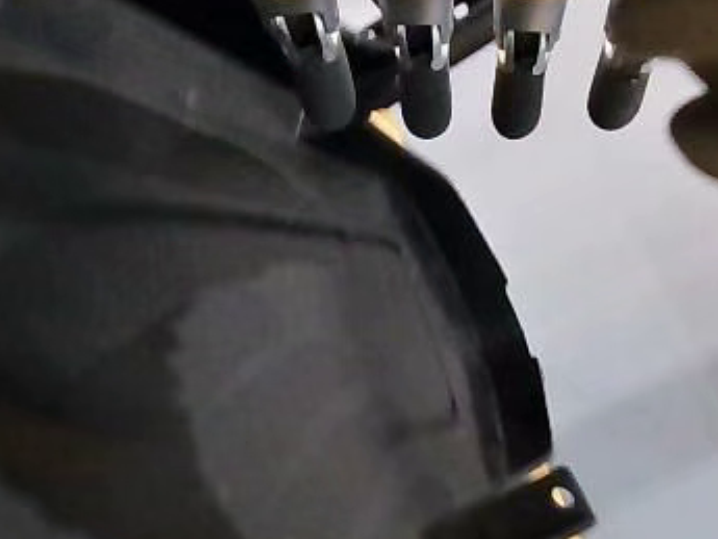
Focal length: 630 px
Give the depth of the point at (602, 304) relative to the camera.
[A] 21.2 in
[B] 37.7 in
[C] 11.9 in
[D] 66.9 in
[A] 21.2 in
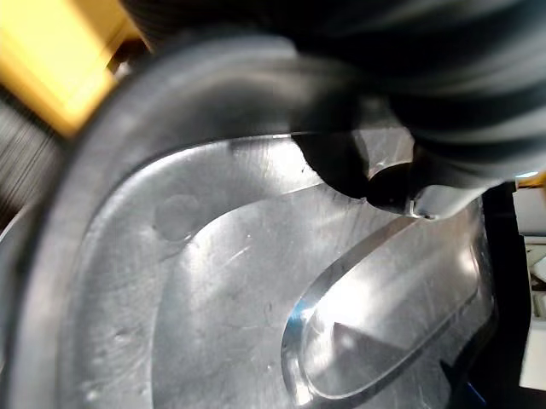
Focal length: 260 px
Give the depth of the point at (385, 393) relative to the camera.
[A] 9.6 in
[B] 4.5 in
[B] 4.5 in
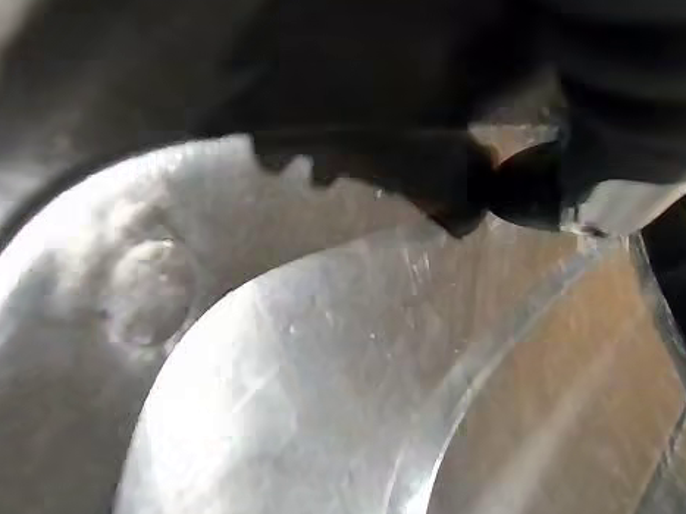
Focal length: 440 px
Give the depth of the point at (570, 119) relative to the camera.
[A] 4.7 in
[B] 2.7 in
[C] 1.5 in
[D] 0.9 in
[B] 2.7 in
